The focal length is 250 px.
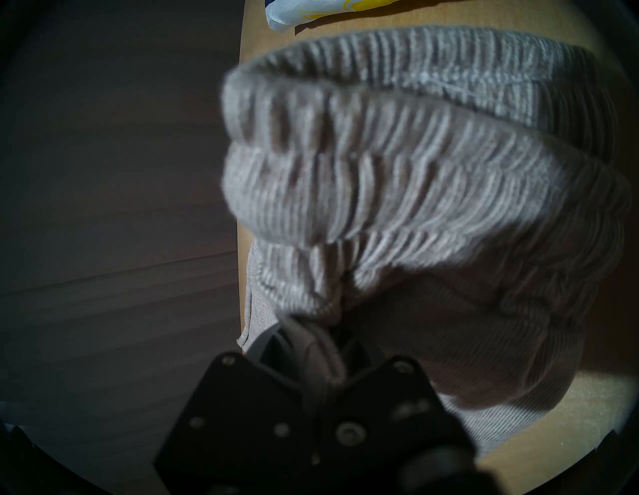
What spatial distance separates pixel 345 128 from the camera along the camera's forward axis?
75mm

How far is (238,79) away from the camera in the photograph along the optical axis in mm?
71

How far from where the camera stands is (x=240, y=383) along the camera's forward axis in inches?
2.61

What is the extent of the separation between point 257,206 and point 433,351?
0.10 m

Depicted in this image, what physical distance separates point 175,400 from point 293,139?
1.53m

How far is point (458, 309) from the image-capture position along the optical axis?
3.84 inches

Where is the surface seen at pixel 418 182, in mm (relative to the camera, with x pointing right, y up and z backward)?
(35, 21, -80)

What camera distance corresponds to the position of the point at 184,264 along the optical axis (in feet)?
2.88

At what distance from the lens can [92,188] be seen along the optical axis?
60.4 cm

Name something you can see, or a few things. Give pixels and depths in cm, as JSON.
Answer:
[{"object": "gathered waistband", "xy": [397, 166], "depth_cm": 8.0}]

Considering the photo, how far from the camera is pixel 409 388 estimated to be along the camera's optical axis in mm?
64

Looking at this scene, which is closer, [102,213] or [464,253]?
[464,253]

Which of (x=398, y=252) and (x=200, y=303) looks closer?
(x=398, y=252)

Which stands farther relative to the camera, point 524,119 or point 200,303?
point 200,303

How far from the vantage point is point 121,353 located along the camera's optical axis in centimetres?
85.6

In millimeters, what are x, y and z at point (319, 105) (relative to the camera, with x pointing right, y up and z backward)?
(1, 43, -72)

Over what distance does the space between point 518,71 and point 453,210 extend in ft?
0.18

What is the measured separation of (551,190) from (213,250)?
38.44 inches
